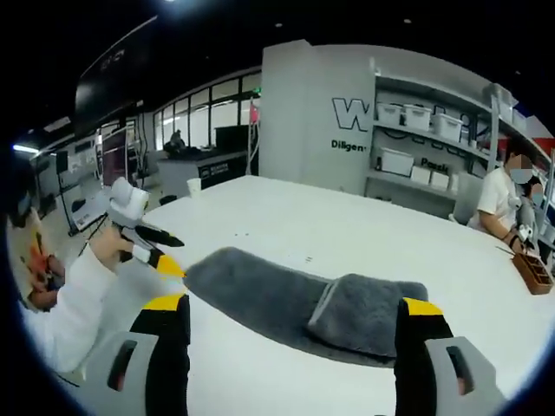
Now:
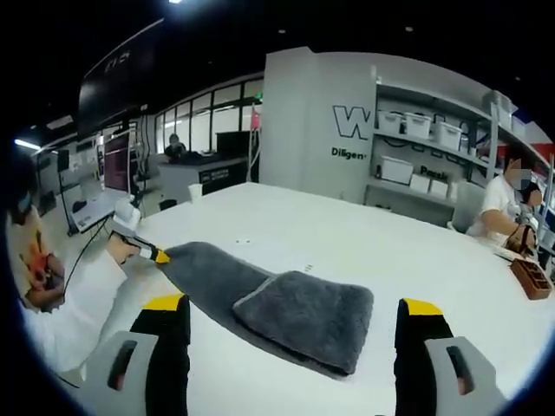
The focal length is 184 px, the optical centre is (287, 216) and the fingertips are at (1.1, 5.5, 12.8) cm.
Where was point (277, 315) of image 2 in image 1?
[287, 310]
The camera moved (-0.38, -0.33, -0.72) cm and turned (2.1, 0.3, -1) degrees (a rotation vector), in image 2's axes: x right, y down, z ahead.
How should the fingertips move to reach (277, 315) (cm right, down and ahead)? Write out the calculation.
Match in image 1: (287, 310)
Lens distortion: small
With the camera's turn undone = (287, 310) rotated by (-2.1, -0.3, 1) degrees = (284, 319)
Parallax in x = 284 - 277 = 7 px, too small to triangulate
Depth by eye ≈ 28.9 cm
Right of the camera ≈ -1.7 cm
Down from the camera ≈ 17.5 cm
From the fingertips = (right, down, depth) - fingertips = (-1.7, 17.5, 28.9) - (1.1, 5.5, 12.8) = (-2.8, 12.0, 16.1) cm
Is that point where the fingertips would close? no
